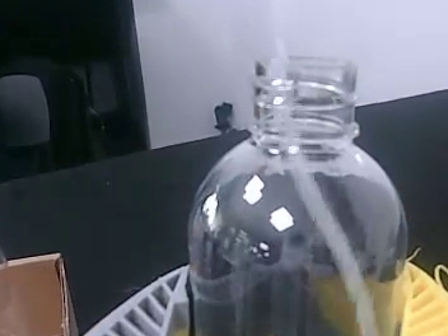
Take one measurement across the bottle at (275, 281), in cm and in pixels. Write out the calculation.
Actual size ~ 4.1 cm
Edge pixels: (190, 281), (402, 281)
Size in the image = 402 - 190 = 212 px
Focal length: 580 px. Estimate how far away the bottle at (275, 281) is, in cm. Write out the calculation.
Depth = focal length * actual size / size in the image = 580 * 4.1 / 212 = 11.2 cm
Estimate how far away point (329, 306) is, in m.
0.102
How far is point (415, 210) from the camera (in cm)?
44.3
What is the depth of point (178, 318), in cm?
11.4
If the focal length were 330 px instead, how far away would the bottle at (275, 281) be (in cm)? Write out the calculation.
Depth = focal length * actual size / size in the image = 330 * 4.1 / 212 = 6.4 cm
